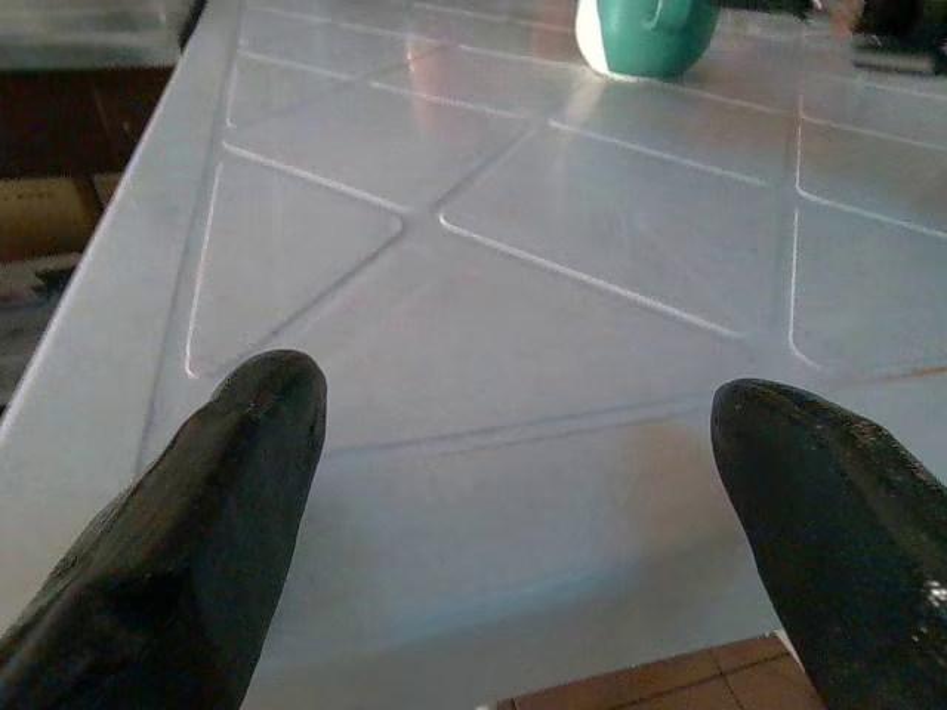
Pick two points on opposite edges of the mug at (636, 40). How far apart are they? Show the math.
Physical size ≈ 7.1 cm
Edge pixels: (576, 40), (709, 40)
Size in pixels = 709 - 576 = 133 px
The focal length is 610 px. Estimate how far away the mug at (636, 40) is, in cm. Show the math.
Distance from the camera = focal length · physical size / size in pixels = 610 · 7.1 / 133 = 32.6 cm
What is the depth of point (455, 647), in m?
0.09
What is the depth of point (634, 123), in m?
0.27
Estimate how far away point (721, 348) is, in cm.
14.7
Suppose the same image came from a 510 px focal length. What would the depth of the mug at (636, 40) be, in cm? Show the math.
Distance from the camera = focal length · physical size / size in pixels = 510 · 7.1 / 133 = 27.2 cm
